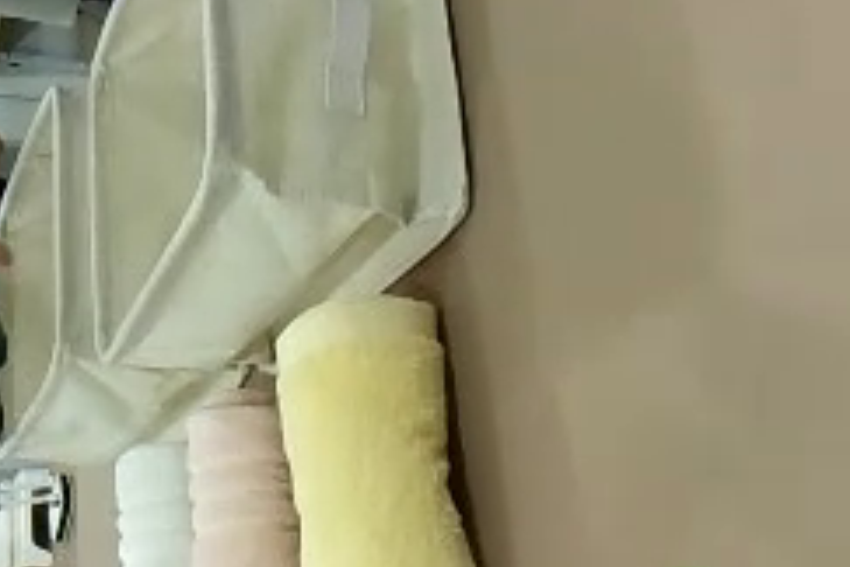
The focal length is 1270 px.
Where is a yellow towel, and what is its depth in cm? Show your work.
Pixel: (390, 540)
Edges: (300, 541), (464, 525)
Span in pixels = √((464 - 300)² + (541 - 525)²) = 165 px
Physical span ≈ 7.6 cm
Depth = focal length × physical span / span in pixels = 1270 × 7.6 / 165 = 58.5 cm
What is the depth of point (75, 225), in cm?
83.3
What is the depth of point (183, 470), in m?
0.827
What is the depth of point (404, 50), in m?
0.608
